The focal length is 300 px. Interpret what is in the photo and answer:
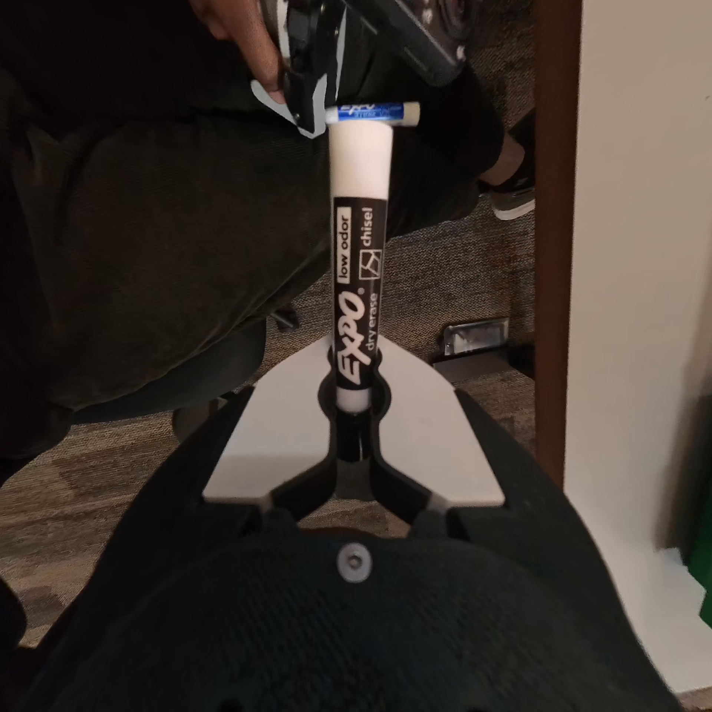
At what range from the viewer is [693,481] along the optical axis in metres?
0.219

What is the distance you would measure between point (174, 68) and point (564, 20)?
0.239 meters

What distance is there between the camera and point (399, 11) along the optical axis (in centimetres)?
14.4

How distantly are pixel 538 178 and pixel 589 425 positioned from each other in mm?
159

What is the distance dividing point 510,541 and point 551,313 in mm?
170

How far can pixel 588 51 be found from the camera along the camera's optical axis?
5.31 inches

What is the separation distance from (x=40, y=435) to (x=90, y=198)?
0.199 metres

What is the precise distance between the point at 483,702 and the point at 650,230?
0.220 meters

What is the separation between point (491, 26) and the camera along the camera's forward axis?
700 millimetres

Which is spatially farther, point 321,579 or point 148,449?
point 148,449

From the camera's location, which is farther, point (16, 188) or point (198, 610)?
point (16, 188)

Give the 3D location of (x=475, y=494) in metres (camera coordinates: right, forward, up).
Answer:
(0.026, 0.066, -0.031)

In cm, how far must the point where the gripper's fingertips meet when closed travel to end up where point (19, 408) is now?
26.9

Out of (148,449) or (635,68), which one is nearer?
(635,68)

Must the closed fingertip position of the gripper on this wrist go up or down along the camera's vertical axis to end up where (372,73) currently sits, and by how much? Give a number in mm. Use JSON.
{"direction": "up", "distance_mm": 253}

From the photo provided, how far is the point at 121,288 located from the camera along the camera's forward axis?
21.4cm

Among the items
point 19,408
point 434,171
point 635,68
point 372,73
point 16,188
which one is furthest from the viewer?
point 434,171

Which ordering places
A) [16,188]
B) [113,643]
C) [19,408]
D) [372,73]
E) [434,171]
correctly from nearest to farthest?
[113,643]
[16,188]
[19,408]
[372,73]
[434,171]

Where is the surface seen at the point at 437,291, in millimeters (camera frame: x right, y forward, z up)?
(240, 878, 189)

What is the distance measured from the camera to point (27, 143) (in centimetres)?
17.6

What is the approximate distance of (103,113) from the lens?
19.6 cm

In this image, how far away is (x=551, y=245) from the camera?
17.4 centimetres

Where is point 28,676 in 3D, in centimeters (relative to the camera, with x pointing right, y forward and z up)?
(-19.5, 17.8, -19.1)

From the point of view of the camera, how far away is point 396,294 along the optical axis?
2.868 feet

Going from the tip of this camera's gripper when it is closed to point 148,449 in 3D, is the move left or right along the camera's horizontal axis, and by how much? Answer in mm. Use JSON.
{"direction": "left", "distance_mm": 672}

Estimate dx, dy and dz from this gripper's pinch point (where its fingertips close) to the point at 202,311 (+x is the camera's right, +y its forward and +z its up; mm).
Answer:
(-127, 102, 30)

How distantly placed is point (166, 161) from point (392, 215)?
0.857 feet
